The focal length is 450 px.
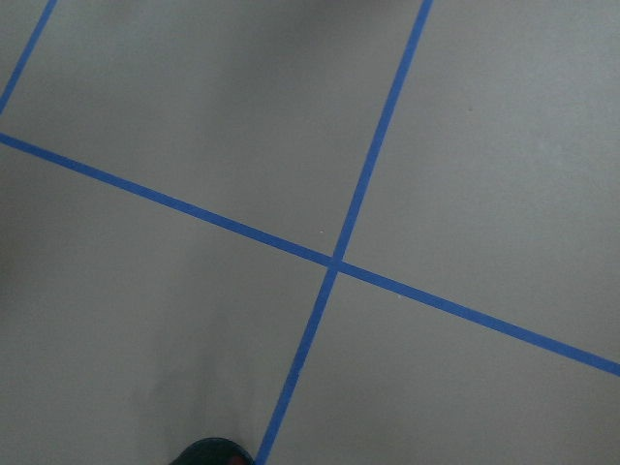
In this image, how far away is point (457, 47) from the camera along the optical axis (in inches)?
17.44

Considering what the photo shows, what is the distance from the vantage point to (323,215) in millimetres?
426

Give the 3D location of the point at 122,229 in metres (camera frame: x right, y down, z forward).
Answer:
(-0.187, -0.002, 0.445)

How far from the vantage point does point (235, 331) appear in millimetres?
415

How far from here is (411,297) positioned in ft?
1.329

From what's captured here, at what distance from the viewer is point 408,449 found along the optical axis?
0.383 metres

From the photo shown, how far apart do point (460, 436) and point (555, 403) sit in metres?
0.085

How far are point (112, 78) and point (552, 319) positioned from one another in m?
0.493

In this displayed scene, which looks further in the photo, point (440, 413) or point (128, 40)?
point (128, 40)

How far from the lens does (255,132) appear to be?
0.448 m

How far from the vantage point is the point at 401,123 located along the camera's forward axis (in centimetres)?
43.5

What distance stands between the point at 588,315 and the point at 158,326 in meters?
0.388

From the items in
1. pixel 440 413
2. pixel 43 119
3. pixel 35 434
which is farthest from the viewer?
pixel 43 119

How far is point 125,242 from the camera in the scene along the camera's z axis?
0.442 m

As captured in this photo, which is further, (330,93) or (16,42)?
(16,42)

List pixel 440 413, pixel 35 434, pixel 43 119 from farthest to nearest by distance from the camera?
1. pixel 43 119
2. pixel 35 434
3. pixel 440 413

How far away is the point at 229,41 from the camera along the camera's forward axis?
470 mm

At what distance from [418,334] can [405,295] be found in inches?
1.40

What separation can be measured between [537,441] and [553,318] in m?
0.104

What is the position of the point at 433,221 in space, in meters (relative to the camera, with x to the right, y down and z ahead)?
(0.115, -0.009, 0.415)

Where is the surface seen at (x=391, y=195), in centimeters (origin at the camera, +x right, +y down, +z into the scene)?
(7.7, -3.4, 42.3)

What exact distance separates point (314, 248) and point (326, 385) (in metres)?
0.124

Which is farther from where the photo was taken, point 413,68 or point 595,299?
point 413,68
